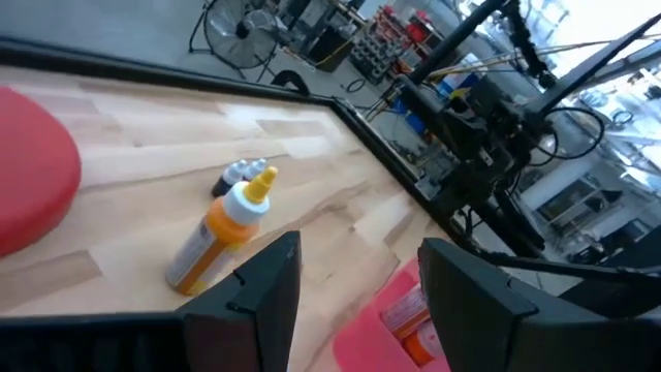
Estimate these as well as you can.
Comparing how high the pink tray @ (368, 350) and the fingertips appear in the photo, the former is lower.
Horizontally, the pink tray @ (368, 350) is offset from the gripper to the right.
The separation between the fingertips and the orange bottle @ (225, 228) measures 13.7 cm.
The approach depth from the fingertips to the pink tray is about 12.8 cm.
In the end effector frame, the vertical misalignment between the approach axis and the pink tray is 17.6 cm down.
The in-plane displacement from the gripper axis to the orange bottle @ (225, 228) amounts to 8.1 cm left and 4.4 cm down.
